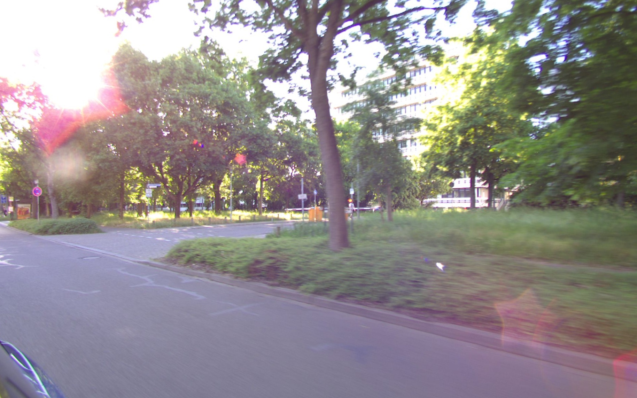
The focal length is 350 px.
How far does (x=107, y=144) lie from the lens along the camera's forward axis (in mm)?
23346

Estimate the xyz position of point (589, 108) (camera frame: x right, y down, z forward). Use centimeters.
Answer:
(577, -188, 758)

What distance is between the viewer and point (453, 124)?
22111mm

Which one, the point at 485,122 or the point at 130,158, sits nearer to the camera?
the point at 485,122

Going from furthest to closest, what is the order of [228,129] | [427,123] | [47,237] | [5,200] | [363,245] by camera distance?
[5,200], [228,129], [47,237], [427,123], [363,245]

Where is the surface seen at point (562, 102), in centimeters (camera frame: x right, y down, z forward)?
(531, -204, 771)

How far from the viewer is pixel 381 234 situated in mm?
12978

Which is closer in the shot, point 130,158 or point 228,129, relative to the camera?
point 130,158

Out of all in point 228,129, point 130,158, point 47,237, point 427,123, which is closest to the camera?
point 427,123

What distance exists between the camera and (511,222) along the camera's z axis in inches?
543

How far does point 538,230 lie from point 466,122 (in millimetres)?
10548

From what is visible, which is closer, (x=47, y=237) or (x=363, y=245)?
(x=363, y=245)

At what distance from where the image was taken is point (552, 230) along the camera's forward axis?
11.0 m

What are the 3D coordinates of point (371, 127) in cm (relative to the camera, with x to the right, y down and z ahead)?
(226, -293, 1481)

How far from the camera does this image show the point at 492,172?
2933 centimetres

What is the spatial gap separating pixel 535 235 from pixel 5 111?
31658mm

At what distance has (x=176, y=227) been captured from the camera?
2382 cm

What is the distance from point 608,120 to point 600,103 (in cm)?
37

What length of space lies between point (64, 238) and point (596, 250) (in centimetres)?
2307

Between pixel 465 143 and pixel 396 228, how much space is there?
10968 millimetres

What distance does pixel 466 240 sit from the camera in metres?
10.4

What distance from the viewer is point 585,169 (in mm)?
8719

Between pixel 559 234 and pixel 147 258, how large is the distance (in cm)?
1238
